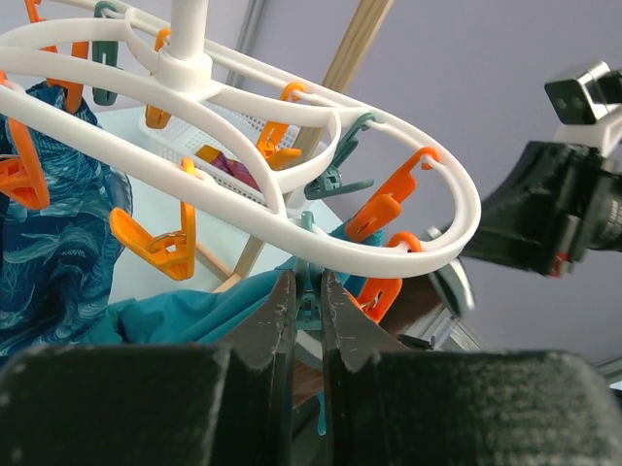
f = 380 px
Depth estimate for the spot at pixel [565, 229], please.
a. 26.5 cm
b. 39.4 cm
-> a
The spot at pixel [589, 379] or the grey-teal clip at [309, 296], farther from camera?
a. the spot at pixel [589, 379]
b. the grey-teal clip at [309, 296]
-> b
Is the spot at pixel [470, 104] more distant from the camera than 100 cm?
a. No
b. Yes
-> a
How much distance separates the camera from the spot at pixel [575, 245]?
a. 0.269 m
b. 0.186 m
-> a
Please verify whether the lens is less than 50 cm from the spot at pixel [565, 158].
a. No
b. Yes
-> b
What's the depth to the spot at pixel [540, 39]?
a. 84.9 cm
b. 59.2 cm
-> b
